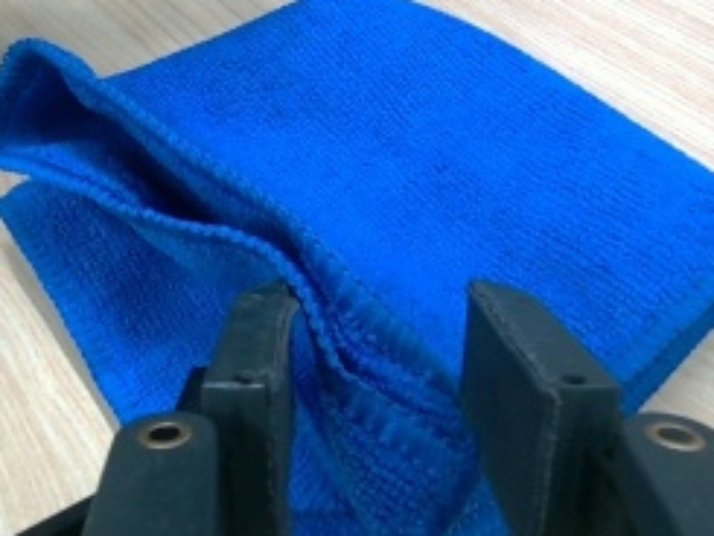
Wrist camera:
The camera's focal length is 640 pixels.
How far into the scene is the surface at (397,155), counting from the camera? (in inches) The surface at (397,155) appears at a camera distance of 6.8 in.
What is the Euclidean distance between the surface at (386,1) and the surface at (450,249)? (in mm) As the crow flies, the surface at (386,1) to the surface at (450,249) is 93 mm.
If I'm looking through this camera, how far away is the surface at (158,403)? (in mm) From the lens, the surface at (158,403) is about 130 mm away.
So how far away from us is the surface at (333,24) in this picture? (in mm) The distance between the lens and the surface at (333,24) is 199 mm.
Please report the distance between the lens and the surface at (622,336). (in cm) The camera is separated from the surface at (622,336) by 12.4 cm.
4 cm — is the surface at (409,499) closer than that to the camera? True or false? false
